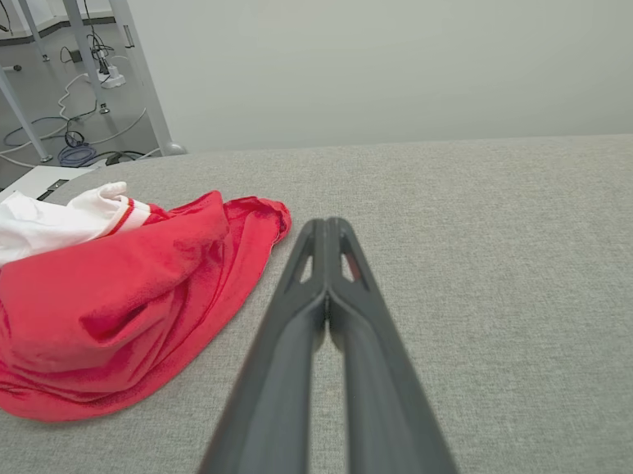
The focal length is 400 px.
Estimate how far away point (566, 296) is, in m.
0.26
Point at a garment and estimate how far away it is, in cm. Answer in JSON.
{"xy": [71, 327], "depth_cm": 18.2}
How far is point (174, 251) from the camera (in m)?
0.24
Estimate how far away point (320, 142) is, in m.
0.73
